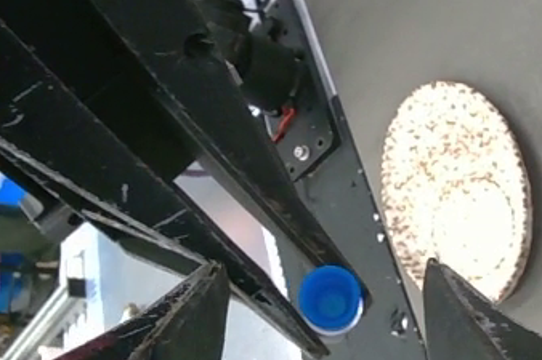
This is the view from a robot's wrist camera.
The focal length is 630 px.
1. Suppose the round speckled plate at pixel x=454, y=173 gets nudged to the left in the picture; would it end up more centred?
yes
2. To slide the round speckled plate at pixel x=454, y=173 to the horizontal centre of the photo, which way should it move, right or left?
left
